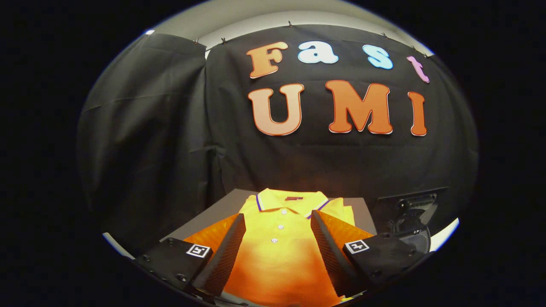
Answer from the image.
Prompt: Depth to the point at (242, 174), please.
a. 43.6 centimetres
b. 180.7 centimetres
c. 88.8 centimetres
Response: c

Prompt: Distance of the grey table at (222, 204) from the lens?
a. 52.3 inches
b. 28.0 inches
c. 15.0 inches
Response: c

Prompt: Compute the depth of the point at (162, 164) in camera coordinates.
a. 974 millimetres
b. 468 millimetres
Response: b

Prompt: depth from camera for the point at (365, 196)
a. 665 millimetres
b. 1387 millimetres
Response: a

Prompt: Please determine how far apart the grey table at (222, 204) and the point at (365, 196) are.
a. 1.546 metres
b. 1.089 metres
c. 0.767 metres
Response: c

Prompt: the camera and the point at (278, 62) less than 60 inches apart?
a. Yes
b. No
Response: a

